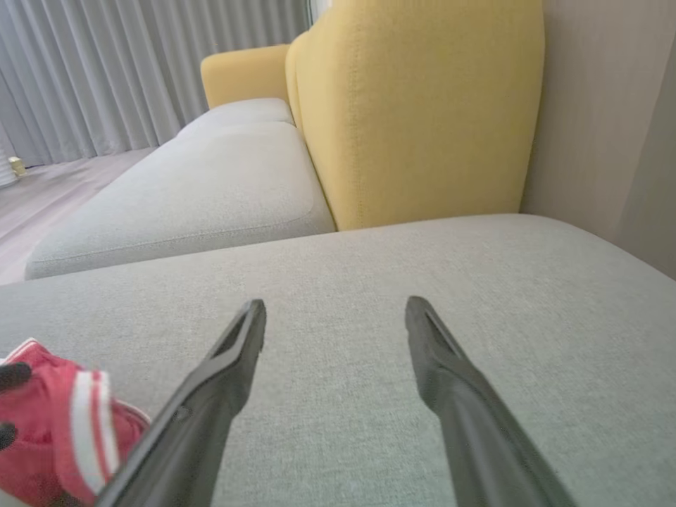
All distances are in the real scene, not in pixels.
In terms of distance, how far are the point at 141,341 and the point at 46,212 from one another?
2330 millimetres

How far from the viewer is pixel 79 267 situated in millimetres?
569

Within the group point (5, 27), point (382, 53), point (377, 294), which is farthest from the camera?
point (5, 27)

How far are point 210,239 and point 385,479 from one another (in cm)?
50.6

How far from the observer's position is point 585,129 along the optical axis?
0.480 m

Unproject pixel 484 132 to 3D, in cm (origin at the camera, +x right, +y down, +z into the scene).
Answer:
(21.3, -17.6, 52.2)

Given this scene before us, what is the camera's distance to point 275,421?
0.667 ft

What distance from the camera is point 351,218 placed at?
1.976 feet

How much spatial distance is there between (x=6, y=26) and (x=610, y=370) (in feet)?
14.929

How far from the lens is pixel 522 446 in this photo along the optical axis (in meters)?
0.059

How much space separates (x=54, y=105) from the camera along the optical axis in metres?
3.245

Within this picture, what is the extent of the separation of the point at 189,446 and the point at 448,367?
57mm

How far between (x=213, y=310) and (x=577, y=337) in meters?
0.289

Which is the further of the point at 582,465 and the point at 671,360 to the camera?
the point at 671,360

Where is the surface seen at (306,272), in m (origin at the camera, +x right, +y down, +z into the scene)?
(-0.032, 0.019, 0.352)

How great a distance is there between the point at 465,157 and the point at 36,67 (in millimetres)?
4166

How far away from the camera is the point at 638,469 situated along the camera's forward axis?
0.537 ft

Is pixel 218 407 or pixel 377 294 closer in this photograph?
pixel 218 407

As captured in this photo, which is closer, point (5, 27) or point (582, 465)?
point (582, 465)

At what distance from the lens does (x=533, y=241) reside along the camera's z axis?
387 millimetres

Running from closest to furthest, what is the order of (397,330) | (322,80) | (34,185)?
(397,330), (322,80), (34,185)

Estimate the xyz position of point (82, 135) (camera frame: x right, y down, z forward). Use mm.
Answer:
(-2509, -1161, 3395)

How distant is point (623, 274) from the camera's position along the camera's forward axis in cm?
31.7
